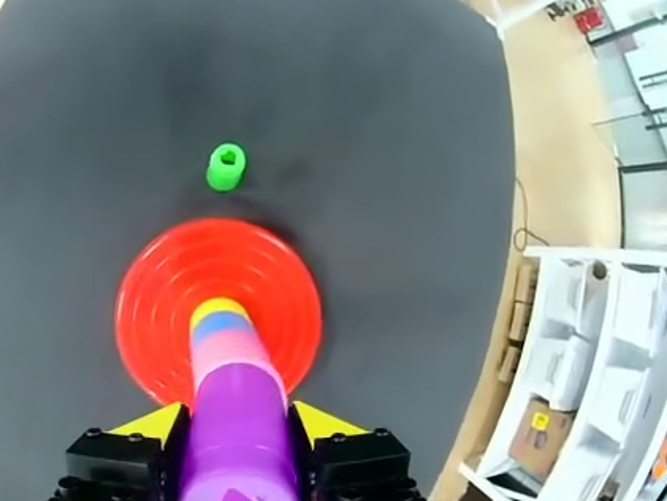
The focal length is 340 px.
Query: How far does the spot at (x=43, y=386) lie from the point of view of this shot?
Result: 20.2 cm
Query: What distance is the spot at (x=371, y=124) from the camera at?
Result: 32.0 cm
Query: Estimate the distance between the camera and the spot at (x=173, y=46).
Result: 24.9 cm
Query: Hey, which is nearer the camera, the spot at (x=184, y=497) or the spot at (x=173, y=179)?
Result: The spot at (x=184, y=497)
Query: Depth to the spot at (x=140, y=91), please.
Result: 23.9 cm
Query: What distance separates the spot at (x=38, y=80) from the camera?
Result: 19.8 cm
